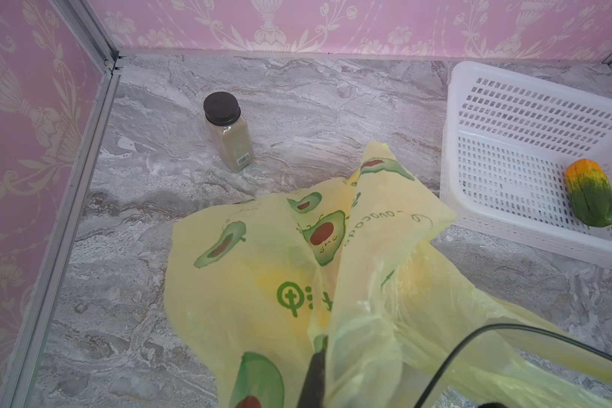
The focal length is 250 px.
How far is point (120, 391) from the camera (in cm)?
28.2
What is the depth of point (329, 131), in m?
0.46
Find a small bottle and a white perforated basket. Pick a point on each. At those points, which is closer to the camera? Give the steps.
Small bottle: at (226, 122), depth ≈ 32.1 cm
White perforated basket: at (523, 125), depth ≈ 46.5 cm
Comparison: 32.1 < 46.5
Closer to the camera: small bottle
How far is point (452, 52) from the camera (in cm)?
59.7
